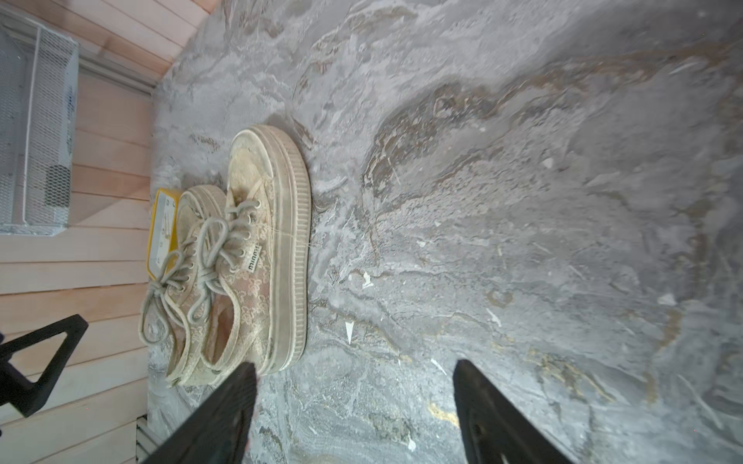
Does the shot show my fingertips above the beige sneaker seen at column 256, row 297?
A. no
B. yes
A
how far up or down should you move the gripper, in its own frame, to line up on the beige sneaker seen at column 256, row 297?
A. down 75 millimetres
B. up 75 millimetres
A
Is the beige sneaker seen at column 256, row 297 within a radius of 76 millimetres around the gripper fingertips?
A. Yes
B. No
B
